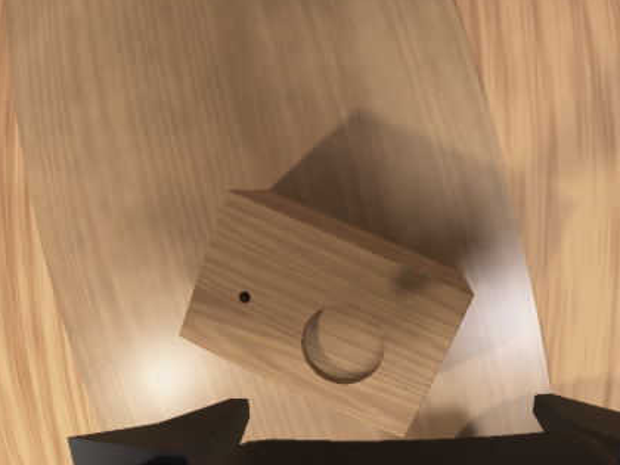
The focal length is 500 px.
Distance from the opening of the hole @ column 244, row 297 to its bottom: 7 millimeters
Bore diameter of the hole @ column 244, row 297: 5 millimeters
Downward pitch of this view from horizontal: 77°
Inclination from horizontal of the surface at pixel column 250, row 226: 0°
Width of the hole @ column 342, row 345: 33 millimeters
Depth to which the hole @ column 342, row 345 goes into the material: 6 millimeters
